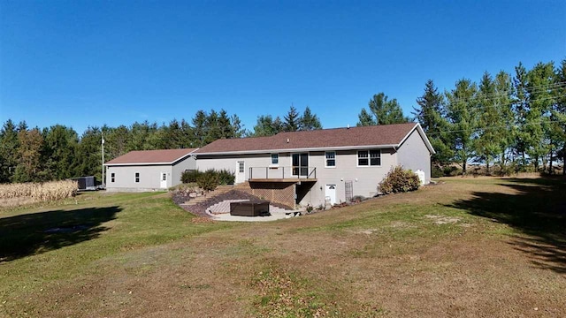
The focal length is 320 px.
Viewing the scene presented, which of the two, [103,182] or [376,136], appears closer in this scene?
[376,136]

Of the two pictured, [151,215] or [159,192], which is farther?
[159,192]

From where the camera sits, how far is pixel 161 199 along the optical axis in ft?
79.7

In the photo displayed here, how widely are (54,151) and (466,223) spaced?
5943 centimetres

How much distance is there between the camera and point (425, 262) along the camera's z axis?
7.75 meters

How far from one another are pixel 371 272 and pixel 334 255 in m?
1.65

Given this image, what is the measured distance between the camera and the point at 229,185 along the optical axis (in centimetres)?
2812

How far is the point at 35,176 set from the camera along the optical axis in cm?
4966

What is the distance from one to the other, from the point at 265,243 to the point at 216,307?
502 cm

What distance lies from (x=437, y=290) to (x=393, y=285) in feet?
2.61

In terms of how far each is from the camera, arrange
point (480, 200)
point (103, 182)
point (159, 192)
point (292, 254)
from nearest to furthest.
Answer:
point (292, 254) < point (480, 200) < point (159, 192) < point (103, 182)

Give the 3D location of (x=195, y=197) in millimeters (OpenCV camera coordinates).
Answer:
(-6583, 2907, 24469)

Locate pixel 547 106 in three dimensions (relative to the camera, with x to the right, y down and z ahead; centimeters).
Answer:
(3180, -632, 3888)

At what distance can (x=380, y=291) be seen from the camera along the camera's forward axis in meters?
6.18

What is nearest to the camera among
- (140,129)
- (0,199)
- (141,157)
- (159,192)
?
(0,199)

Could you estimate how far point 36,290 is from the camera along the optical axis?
6973 millimetres

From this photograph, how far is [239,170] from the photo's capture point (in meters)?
31.2

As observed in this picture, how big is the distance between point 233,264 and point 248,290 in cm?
181

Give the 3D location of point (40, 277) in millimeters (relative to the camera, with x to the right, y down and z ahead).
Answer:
(-5925, 2903, 7902)

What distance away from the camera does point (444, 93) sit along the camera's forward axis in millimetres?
45812

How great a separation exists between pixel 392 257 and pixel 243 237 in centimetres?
568

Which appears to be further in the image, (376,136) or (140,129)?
(140,129)

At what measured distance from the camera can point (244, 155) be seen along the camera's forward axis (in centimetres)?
3098
